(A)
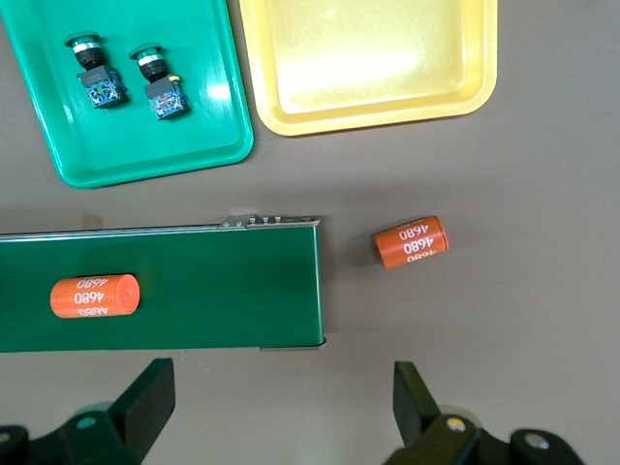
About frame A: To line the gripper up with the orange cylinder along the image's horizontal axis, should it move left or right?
Left.
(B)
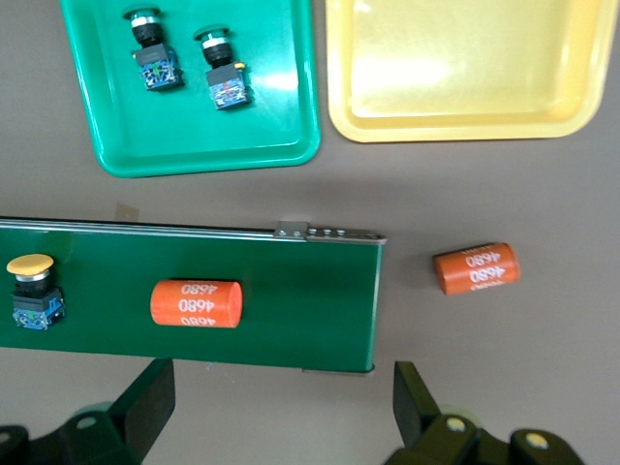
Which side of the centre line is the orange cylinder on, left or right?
Left.
